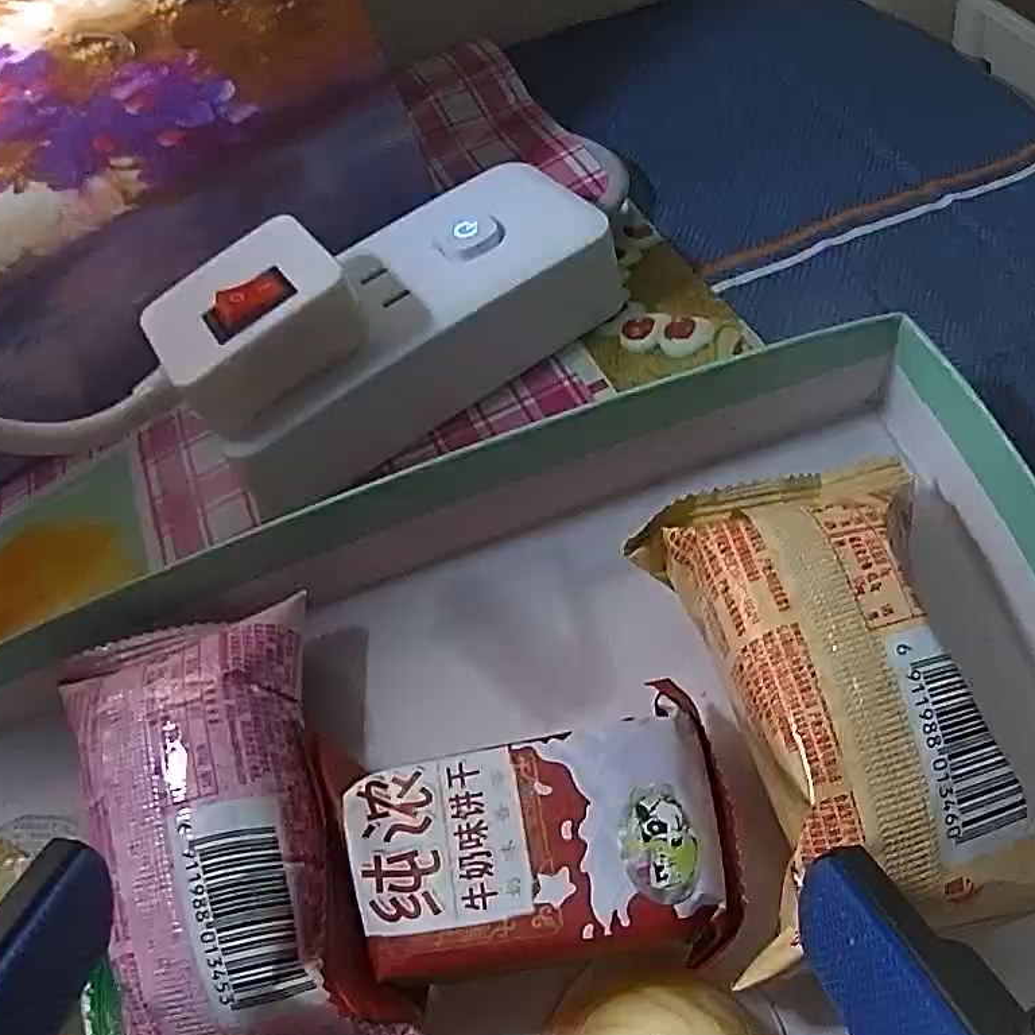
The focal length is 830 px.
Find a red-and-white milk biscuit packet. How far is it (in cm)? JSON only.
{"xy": [543, 852], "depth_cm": 13.6}
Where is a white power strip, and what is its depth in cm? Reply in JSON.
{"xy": [434, 326], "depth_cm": 19.1}
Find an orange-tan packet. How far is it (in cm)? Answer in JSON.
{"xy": [853, 677], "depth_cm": 12.3}
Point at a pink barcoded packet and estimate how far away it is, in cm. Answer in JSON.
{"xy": [218, 841], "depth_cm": 13.8}
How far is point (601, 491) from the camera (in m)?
0.187
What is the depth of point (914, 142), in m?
0.226
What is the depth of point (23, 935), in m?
0.079
